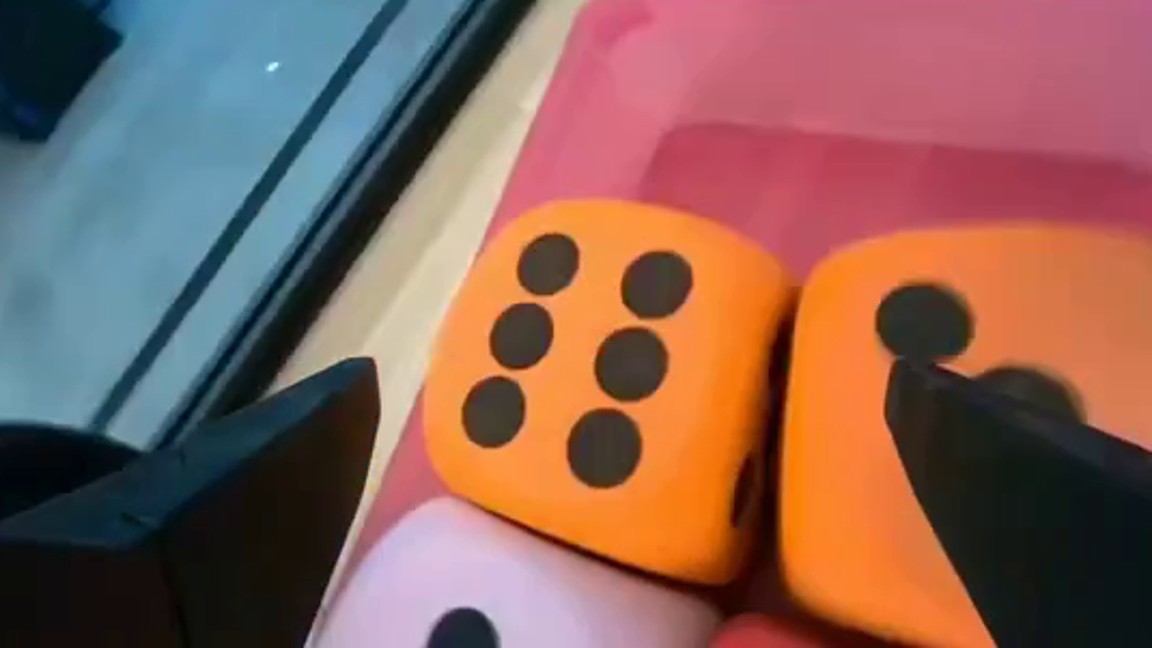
Q: Horizontally in the photo, is the path from the orange die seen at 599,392 to the pink tray seen at 827,108 to the right or to the left? Format: JSON
A: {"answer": "right"}
Q: If the pink tray seen at 827,108 is your reference, is the orange die up or down in this image? Format: JSON
A: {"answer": "down"}
Q: Is the orange die less than 5 cm in width? Format: JSON
A: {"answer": false}
Q: If the orange die stays put, does the pink tray seen at 827,108 need a nudge closer to the camera or farther from the camera to meet it? Format: JSON
A: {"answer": "closer"}
